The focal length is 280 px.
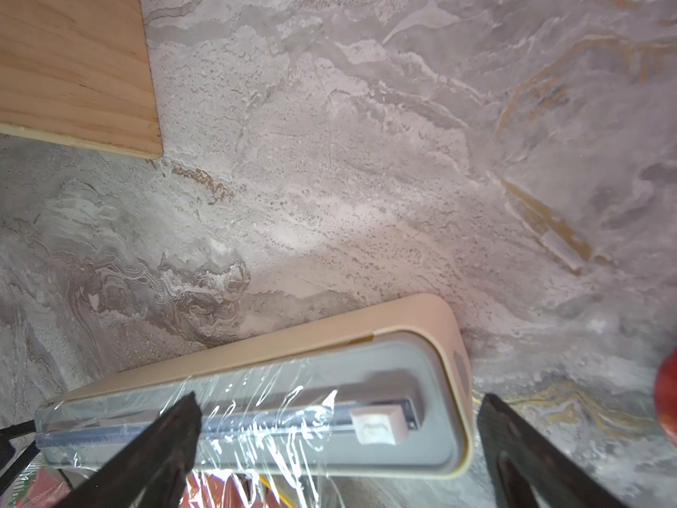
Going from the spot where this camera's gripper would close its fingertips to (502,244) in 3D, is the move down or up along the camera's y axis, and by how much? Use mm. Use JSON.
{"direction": "up", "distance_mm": 53}

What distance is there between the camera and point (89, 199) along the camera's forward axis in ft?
0.969

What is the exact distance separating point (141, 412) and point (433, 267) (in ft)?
0.644

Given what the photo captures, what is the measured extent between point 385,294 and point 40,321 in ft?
1.529

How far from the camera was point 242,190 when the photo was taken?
20.7cm

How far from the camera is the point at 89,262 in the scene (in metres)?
0.306

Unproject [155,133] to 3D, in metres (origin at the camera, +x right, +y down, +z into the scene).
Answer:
(-0.153, -0.094, 0.234)

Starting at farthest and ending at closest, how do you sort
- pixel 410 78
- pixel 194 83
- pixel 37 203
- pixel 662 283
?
1. pixel 37 203
2. pixel 194 83
3. pixel 410 78
4. pixel 662 283

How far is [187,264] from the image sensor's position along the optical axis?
0.239 m

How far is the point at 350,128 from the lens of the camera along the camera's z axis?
0.168 m

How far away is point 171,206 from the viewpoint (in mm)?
242

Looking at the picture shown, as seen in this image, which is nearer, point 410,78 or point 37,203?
point 410,78

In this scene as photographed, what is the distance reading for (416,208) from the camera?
0.157 m

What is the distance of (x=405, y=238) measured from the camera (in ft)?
0.527

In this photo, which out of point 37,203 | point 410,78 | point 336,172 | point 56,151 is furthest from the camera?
point 37,203

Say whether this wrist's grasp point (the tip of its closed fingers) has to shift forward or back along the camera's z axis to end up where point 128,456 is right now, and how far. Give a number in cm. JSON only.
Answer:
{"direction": "back", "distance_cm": 2.9}

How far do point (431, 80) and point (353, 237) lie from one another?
0.089 m

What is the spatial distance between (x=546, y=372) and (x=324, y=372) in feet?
0.355

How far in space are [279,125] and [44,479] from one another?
448 millimetres

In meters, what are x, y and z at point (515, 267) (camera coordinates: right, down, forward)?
(0.086, 0.006, 0.140)

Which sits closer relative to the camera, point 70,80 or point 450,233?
point 450,233

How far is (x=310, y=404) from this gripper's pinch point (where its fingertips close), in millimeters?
26

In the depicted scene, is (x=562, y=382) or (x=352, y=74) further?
(x=352, y=74)

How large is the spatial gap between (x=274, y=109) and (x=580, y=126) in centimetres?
16.7

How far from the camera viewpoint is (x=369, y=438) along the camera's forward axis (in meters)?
0.099

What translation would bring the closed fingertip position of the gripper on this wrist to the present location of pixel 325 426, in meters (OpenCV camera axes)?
(-0.005, 0.015, 0.019)

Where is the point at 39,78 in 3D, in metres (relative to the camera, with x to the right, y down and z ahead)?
(-0.185, -0.101, 0.171)
